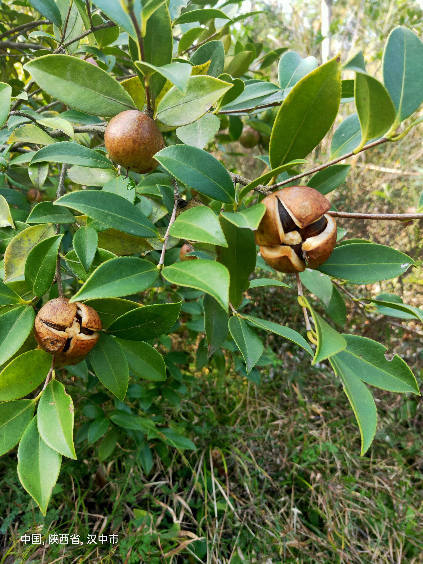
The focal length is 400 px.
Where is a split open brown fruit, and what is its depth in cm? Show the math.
Location: (296, 230)
Edge pixels: (289, 272), (303, 186)
Span in pixels = √((303 - 289)² + (272 - 186)²) = 87 px
Actual span ≈ 4.0 cm
Depth = focal length × actual span / span in pixels = 400 × 4.0 / 87 = 18.4 cm
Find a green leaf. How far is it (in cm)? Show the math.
Location: (306, 114)
Edge pixels: (272, 168), (340, 57)
Span in pixels = √((340 - 272)² + (168 - 57)²) = 130 px
Actual span ≈ 6.0 cm
Depth = focal length × actual span / span in pixels = 400 × 6.0 / 130 = 18.5 cm
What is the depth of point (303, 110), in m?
0.186
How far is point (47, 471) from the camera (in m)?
0.191
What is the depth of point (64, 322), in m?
0.203
